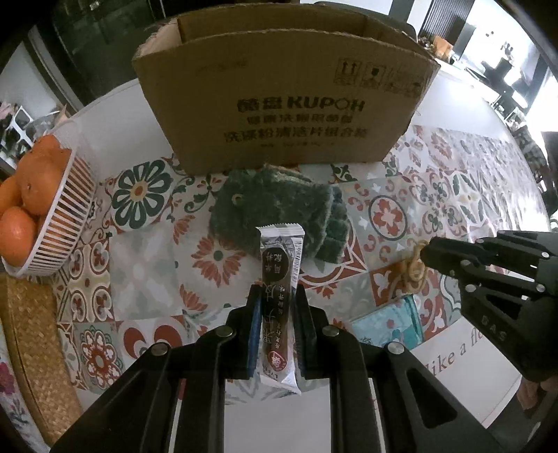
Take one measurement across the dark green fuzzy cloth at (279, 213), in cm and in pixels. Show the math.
Actual size ≈ 13.0 cm
Edges: (214, 204), (349, 223)
Size in the image = √((349 - 214)² + (223 - 204)²) = 136 px
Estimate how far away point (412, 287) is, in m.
0.20
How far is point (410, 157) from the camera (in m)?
0.25
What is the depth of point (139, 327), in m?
0.18
